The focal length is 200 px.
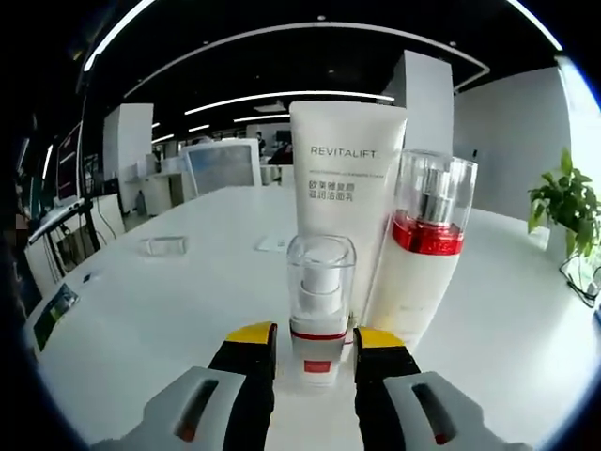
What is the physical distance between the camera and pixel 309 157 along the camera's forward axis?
8.9cm

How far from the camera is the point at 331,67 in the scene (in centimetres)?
281.0

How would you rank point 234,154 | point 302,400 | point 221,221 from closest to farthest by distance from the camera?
point 302,400, point 221,221, point 234,154

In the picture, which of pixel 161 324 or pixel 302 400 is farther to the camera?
pixel 161 324

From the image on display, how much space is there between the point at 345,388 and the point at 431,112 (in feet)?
9.401

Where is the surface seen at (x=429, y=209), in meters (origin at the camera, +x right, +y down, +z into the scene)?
(0.057, -0.013, 0.084)

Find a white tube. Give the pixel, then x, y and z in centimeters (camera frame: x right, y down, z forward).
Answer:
(346, 193), at (1.5, -2.0, 9.1)

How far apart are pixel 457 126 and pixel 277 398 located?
3804 mm

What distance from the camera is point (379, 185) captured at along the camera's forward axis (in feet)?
0.290

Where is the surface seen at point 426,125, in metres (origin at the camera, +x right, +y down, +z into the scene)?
(1.451, -1.413, 1.951)

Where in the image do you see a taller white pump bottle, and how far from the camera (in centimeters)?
(424, 246), 8.3 centimeters

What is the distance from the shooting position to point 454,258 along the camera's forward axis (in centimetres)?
8.3

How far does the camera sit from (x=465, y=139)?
216.7 centimetres

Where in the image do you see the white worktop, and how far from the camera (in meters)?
[169, 310], 0.178 meters

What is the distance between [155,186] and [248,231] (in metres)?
3.396

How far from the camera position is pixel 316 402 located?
4.32 inches

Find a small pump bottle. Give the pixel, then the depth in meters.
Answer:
[319, 307], 0.083 meters

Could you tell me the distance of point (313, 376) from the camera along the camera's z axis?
10.1 cm

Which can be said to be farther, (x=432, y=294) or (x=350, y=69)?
(x=350, y=69)

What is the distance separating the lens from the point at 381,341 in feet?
0.283

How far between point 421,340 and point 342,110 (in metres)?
0.205
